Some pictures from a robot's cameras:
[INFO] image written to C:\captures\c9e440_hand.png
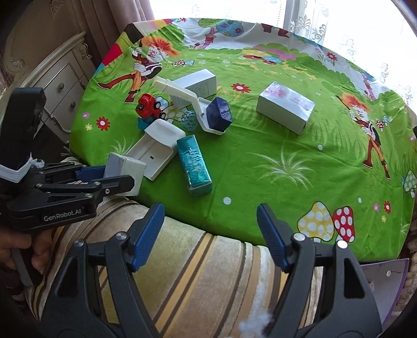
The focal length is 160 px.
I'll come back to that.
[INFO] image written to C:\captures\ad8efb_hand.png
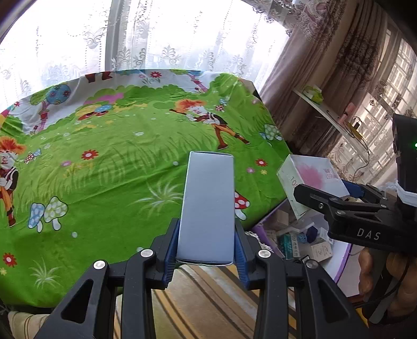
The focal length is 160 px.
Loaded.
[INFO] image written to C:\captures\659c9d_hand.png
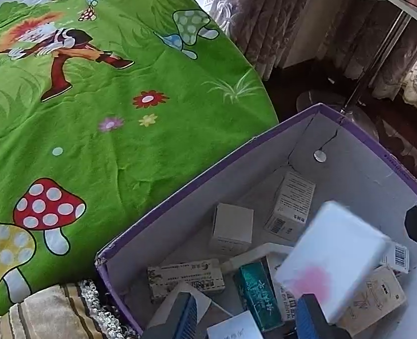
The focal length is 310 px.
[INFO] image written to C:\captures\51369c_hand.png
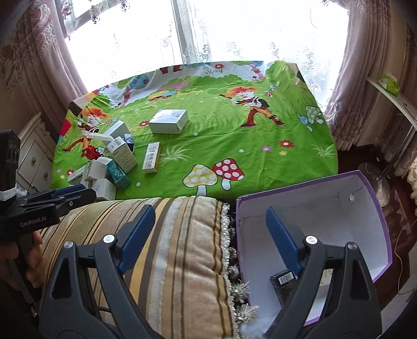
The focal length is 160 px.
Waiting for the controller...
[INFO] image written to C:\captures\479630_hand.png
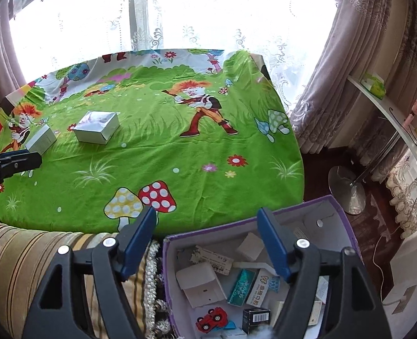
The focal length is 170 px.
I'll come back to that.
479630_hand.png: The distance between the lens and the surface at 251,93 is 38.5cm.
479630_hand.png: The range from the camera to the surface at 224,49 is 60.8cm.
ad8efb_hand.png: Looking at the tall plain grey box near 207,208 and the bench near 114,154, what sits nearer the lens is the tall plain grey box.
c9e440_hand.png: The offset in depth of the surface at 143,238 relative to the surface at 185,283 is -2.2cm.
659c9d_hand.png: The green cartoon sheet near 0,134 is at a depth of 25.7cm.
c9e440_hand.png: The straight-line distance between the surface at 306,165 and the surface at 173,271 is 21.8cm.
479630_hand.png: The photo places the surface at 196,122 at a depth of 36.0cm.
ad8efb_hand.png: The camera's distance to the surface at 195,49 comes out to 60.4cm.
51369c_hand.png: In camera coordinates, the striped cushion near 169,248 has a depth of 15.0cm.
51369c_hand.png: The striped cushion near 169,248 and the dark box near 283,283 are 22.9cm apart.
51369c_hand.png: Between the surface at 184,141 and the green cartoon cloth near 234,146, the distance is 11.8cm.
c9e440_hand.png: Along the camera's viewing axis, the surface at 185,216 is 19.1cm out.
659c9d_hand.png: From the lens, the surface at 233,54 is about 36.1cm away.
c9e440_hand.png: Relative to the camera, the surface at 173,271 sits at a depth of 10.6cm.
